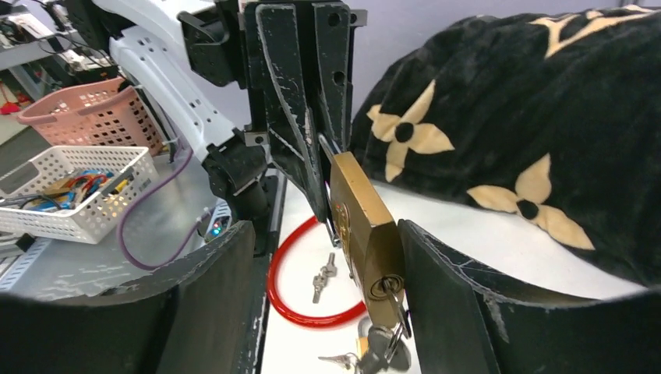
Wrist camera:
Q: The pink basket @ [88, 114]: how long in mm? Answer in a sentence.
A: It measures roughly 292 mm.
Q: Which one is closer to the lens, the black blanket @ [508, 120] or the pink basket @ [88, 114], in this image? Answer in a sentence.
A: The black blanket is in front.
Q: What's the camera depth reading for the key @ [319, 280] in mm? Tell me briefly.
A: Looks like 449 mm.
